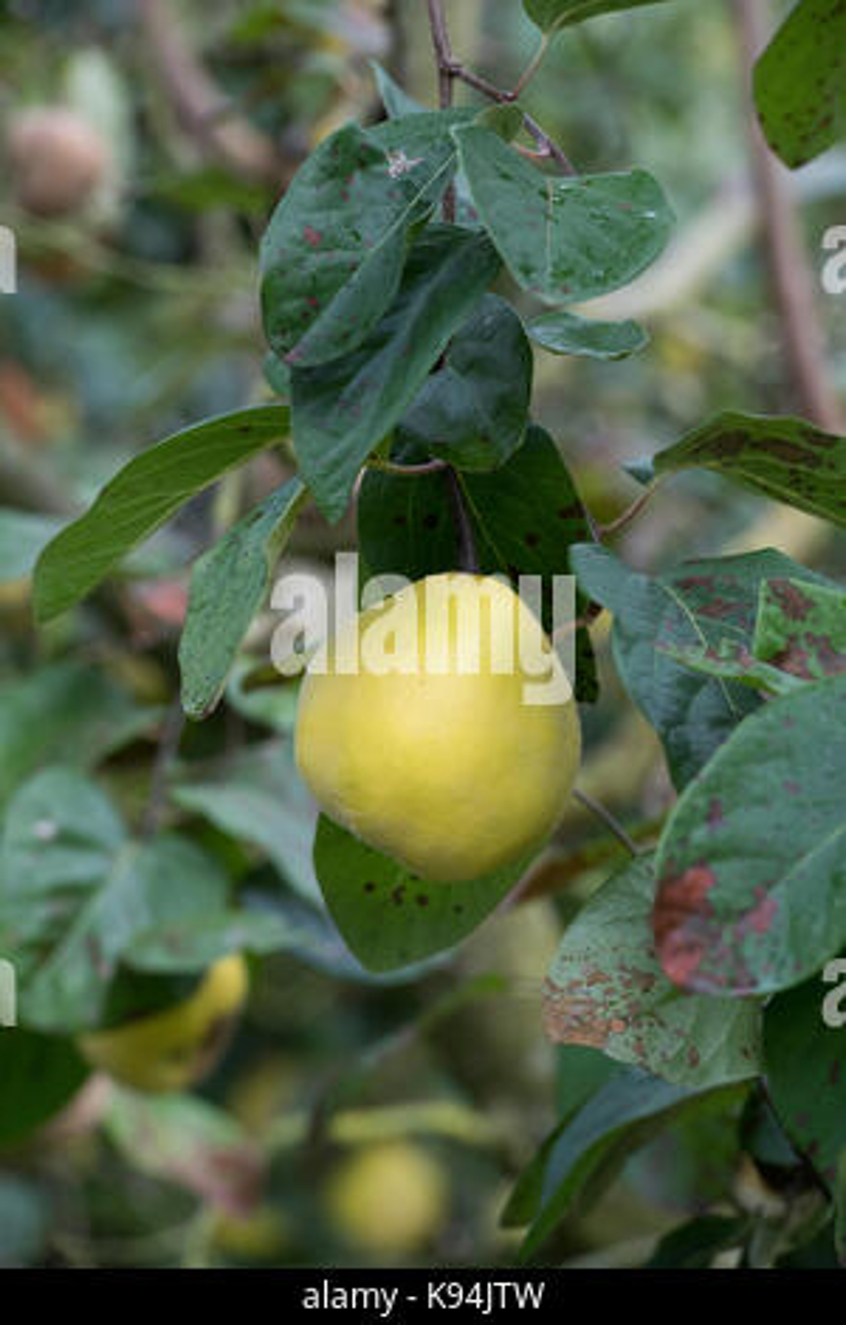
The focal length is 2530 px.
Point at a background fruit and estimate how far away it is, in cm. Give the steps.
Location: (173, 1036)
Edge pixels: (111, 1075), (246, 988)
Size in pixels = sqrt((246 - 111)^2 + (1075 - 988)^2) = 161 px
True size ≈ 7.4 cm
Depth = focal length * true size / size in pixels = 2530 * 7.4 / 161 = 116.3 cm
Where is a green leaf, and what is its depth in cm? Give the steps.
Location: (387, 365)
Edge pixels: (305, 480), (475, 235)
Size in pixels = sqrt((475 - 305)^2 + (480 - 235)^2) = 298 px
True size ≈ 7.5 cm
Depth = focal length * true size / size in pixels = 2530 * 7.5 / 298 = 63.7 cm
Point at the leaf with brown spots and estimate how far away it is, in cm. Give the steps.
Location: (683, 627)
Edge pixels: (672, 568), (697, 771)
Size in pixels = sqrt((697 - 672)^2 + (771 - 568)^2) = 205 px
True size ≈ 5.2 cm
Depth = focal length * true size / size in pixels = 2530 * 5.2 / 205 = 64.2 cm
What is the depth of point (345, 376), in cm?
64.2
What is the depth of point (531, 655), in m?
0.67
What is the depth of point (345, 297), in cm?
62.9
